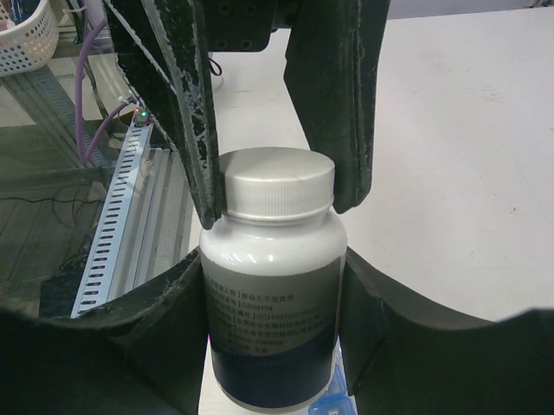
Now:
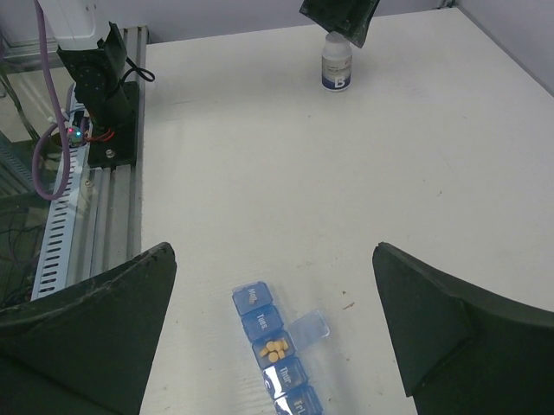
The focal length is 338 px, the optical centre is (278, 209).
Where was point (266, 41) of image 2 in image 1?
hidden
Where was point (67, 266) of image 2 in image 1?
[120, 239]
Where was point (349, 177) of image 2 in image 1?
[410, 182]
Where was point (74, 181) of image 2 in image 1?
[134, 159]
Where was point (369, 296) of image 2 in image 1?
hidden
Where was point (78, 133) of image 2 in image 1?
[143, 114]
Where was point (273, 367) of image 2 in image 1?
hidden
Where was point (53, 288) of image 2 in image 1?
[106, 258]
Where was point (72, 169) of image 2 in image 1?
[134, 147]
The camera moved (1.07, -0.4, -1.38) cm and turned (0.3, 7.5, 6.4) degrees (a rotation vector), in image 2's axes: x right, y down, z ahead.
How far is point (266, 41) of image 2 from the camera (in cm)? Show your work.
Same point in image 1: hidden, so can't triangulate
Estimated depth ≈ 70.0 cm
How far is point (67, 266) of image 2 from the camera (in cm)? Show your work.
Same point in image 1: (120, 239)
Lens distortion: small
Corrected for the turn = (120, 239) rotated by (-0.3, -7.5, -6.4) degrees = (67, 264)
Disparity in y = 264 - 266 = -2 px, too small to triangulate
Estimated depth ≈ 41.2 cm
